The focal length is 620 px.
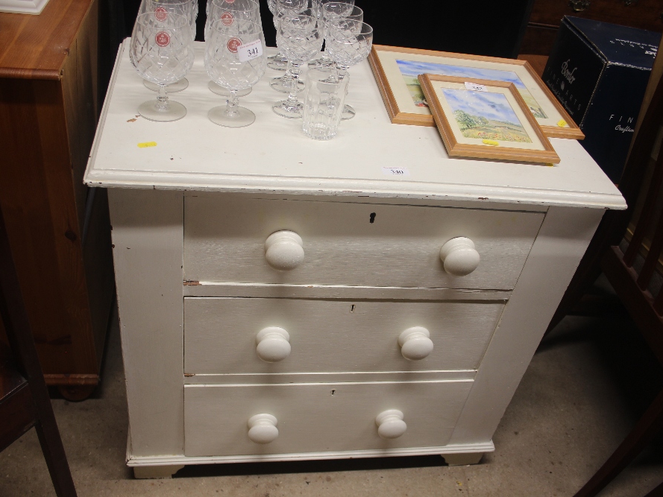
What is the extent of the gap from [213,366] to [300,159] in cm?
41

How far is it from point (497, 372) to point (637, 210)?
0.52 meters

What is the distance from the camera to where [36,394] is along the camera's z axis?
2.86 feet

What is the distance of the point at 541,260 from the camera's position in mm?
1004

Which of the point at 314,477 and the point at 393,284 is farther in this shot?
the point at 314,477

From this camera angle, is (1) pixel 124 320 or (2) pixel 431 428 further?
(2) pixel 431 428

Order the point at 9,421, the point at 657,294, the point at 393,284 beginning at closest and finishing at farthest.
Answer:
the point at 9,421 → the point at 393,284 → the point at 657,294

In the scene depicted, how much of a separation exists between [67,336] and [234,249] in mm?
533

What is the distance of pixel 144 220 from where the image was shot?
87cm

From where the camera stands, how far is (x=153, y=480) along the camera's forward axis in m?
1.26

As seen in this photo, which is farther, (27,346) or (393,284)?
(393,284)

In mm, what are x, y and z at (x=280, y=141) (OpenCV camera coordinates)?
(-75, -160, 931)

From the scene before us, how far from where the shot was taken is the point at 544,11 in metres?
1.91

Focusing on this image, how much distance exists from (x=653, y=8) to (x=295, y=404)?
5.44 ft

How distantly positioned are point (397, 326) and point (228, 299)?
30 centimetres

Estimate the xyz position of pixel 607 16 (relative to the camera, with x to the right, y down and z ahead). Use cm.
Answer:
(85, -71, 191)

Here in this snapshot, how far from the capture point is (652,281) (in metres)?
1.23

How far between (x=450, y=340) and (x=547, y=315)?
0.57ft

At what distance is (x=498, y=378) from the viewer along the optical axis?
3.86 ft

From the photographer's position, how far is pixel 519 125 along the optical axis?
3.36ft

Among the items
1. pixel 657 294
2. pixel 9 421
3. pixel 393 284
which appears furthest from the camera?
pixel 657 294

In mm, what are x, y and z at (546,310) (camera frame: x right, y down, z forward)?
(371, 107, 1077)

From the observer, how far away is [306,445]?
1246mm
